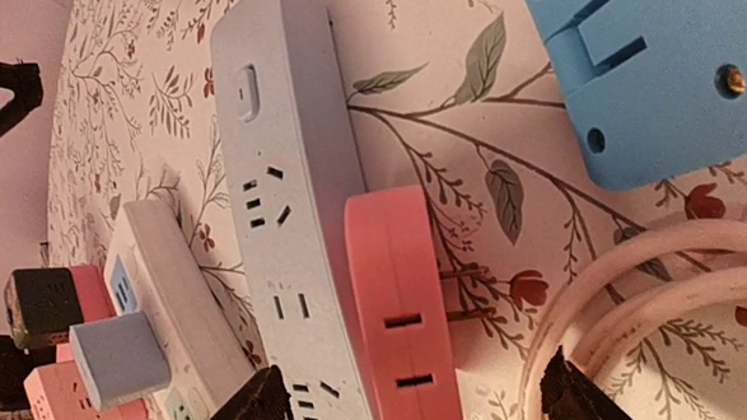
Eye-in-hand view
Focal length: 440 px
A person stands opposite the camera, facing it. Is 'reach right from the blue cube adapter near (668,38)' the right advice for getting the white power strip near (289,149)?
yes

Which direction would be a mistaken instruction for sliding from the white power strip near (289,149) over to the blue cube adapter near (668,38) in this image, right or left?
left

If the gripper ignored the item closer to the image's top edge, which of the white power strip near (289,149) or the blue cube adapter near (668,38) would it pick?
the white power strip

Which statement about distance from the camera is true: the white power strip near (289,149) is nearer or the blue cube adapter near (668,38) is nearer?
the blue cube adapter is nearer

